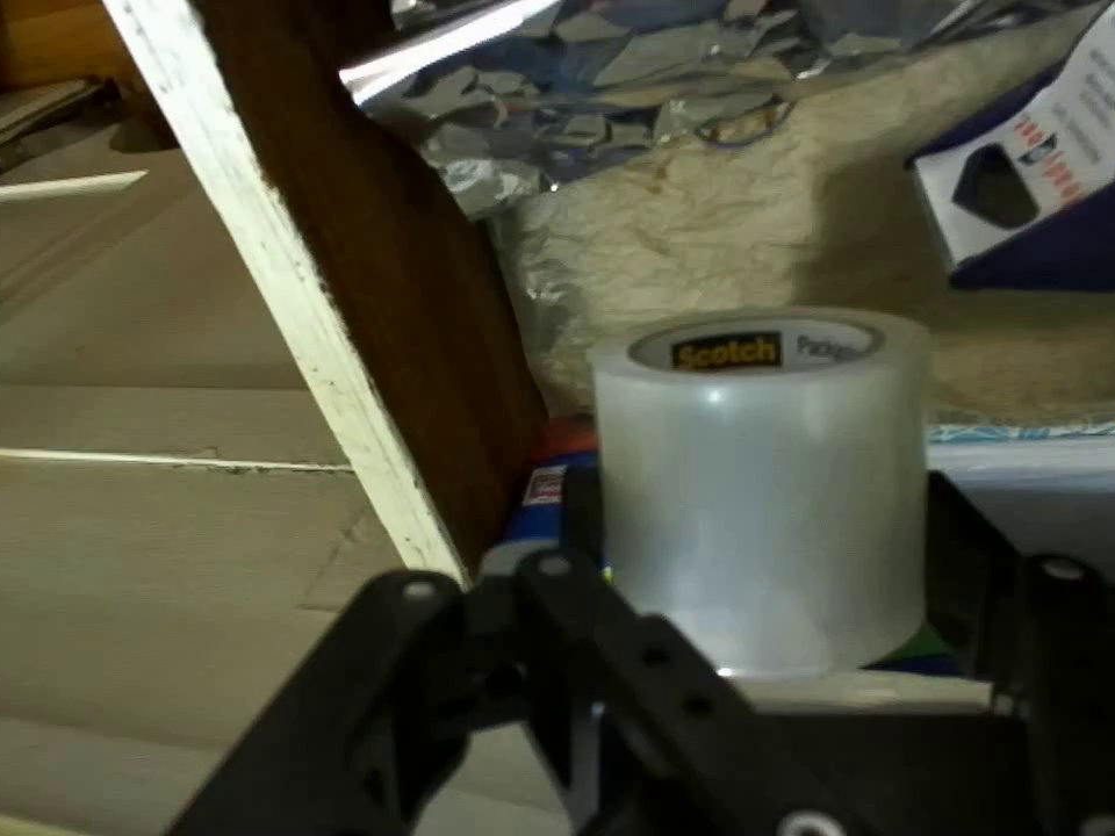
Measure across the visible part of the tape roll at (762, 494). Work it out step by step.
Physical size ≈ 5.4 cm
Edge pixels: (605, 506), (925, 482)
Size in the image = √((925 - 605)² + (506 - 482)²) = 321 px
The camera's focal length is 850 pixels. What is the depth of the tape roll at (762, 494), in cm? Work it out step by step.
Distance from the camera = focal length × physical size / size in the image = 850 × 5.4 / 321 = 14.3 cm
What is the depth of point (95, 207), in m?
0.689
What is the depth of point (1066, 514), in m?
0.287
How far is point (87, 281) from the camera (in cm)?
55.3
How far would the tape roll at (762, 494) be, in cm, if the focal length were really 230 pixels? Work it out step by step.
Distance from the camera = focal length × physical size / size in the image = 230 × 5.4 / 321 = 3.9 cm
